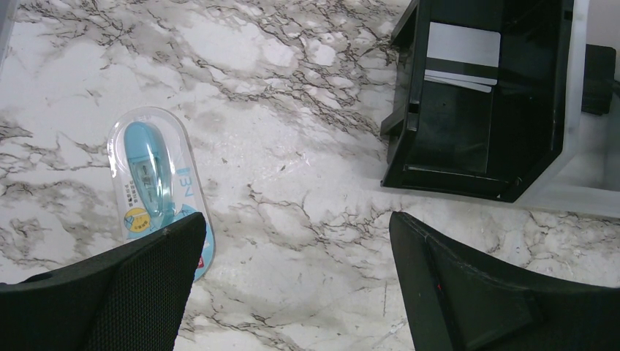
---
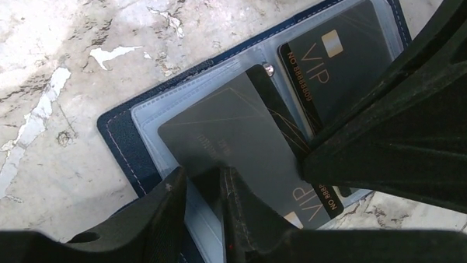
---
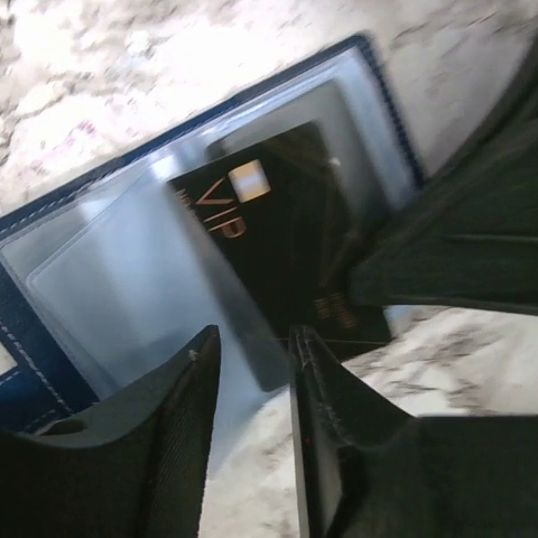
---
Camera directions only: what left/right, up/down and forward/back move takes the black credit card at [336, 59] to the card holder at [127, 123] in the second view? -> Left 97 mm, down 32 mm and back 17 mm
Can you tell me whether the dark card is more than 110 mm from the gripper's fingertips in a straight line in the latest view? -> No
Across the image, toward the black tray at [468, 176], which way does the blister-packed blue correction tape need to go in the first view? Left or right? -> Right
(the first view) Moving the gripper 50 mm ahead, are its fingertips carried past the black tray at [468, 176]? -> No
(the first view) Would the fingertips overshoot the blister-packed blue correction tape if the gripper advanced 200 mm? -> Yes
